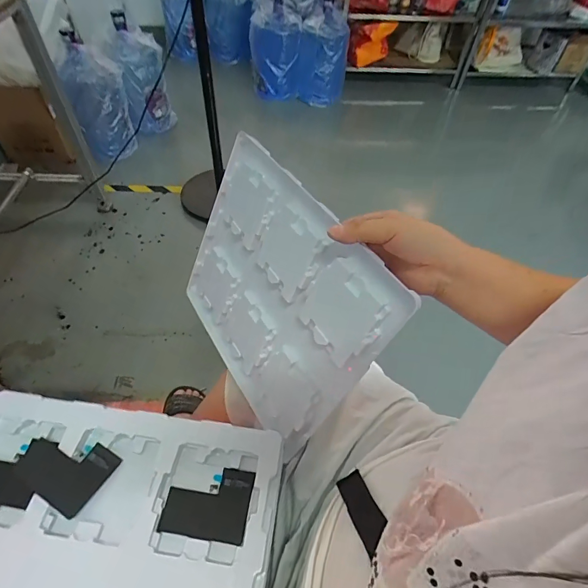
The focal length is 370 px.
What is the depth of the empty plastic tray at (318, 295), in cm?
46.9
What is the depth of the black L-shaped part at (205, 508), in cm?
34.9
